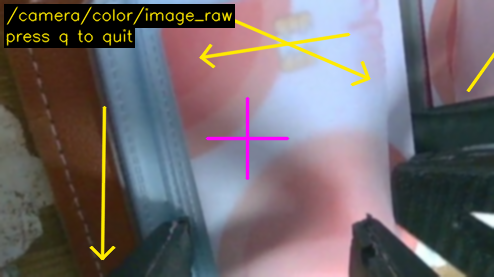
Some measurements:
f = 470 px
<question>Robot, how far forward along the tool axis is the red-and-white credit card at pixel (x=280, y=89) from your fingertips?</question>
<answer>1.5 cm</answer>
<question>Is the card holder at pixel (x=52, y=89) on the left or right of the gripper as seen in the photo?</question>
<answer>Left</answer>
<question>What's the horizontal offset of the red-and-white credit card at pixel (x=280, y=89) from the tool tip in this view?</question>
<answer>Right: 0.2 cm</answer>
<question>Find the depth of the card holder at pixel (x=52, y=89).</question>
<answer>8.4 cm</answer>
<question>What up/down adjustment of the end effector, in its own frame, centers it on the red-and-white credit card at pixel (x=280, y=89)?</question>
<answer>Up: 2.9 cm</answer>
